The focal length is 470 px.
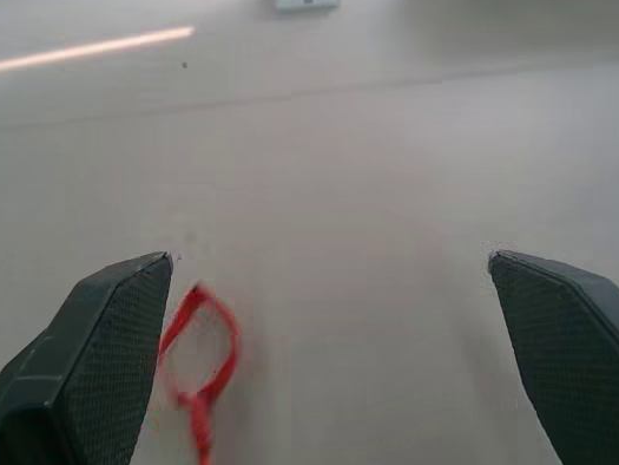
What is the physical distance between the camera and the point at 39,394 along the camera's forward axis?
0.055 m

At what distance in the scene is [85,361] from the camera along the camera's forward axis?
61 mm

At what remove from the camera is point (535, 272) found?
8.6cm

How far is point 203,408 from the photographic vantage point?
0.459 feet

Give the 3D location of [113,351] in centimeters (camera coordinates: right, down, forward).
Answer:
(-3.0, 1.8, 6.9)

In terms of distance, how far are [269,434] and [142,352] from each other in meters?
0.068

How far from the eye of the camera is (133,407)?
0.075m

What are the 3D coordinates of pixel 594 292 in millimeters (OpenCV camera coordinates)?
(44, 9, 73)

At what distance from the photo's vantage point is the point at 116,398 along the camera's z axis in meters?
0.069

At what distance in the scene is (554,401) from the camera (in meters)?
0.079

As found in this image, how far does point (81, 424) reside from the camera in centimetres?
5.9

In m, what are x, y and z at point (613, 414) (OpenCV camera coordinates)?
(0.042, 0.025, 0.065)

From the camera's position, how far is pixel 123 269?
0.085 m
